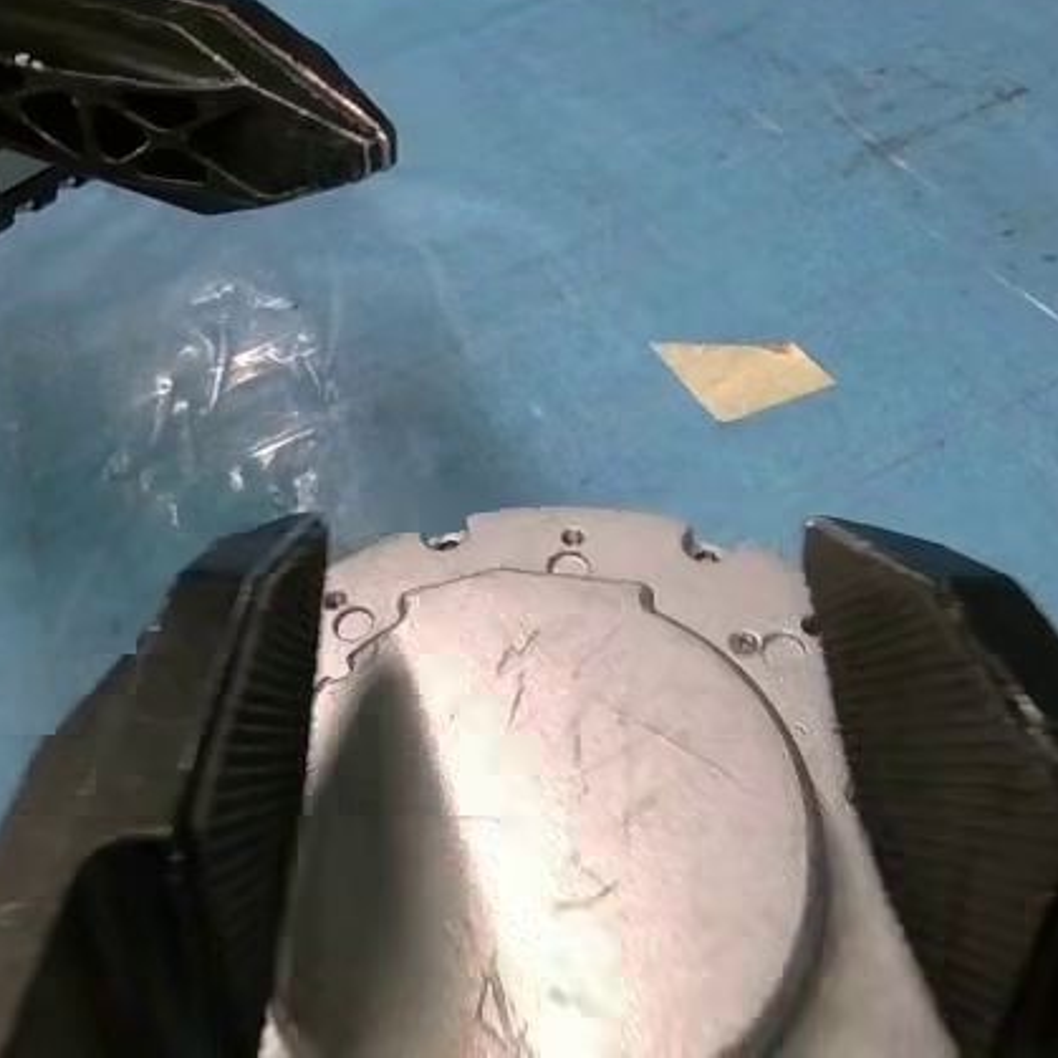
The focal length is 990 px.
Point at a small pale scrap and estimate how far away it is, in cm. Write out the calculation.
Position in the image: (731, 377)
Opposite edges: (683, 382), (834, 382)
Span in the image = 834 − 683 = 151 px
Real span ≈ 2.9 cm
Distance = focal length × real span ÷ span in the image = 990 × 2.9 ÷ 151 = 19.0 cm
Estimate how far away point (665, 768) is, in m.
0.083
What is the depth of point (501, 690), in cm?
9.0
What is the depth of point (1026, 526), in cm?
16.4
